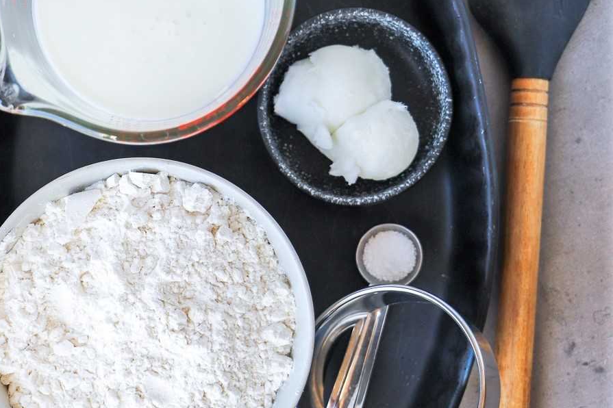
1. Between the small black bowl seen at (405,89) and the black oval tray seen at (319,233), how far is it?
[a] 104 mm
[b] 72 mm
b
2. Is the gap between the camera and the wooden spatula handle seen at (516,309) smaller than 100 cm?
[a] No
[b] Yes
b
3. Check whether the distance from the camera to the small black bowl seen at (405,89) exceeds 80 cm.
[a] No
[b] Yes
a
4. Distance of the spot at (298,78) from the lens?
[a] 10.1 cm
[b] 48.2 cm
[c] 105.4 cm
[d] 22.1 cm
b
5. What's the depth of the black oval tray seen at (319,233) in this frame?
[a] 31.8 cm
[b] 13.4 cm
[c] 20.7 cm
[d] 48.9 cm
d
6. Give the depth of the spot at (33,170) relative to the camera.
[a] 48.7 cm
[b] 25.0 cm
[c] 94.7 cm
a
